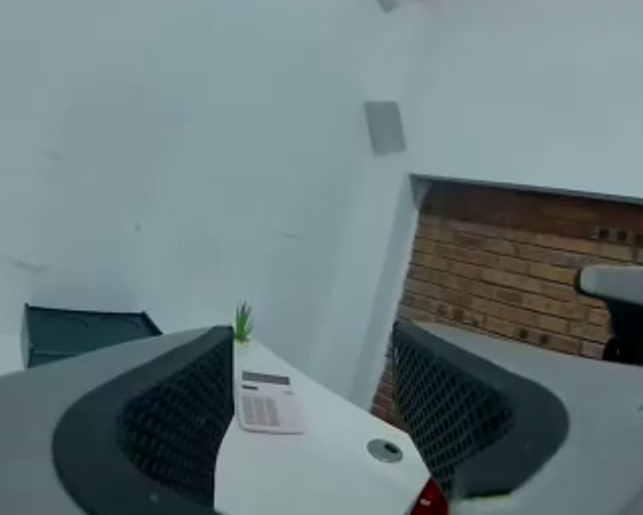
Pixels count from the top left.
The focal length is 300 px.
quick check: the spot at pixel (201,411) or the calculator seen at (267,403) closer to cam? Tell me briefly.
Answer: I'd say the spot at pixel (201,411).
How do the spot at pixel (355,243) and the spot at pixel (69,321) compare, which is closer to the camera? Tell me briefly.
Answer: The spot at pixel (69,321) is the nearer one.
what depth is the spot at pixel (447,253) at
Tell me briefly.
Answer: Maybe 126.9 cm.
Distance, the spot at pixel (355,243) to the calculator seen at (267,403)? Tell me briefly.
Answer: Around 78.3 cm.
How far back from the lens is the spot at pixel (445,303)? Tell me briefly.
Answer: That's 126.5 cm.
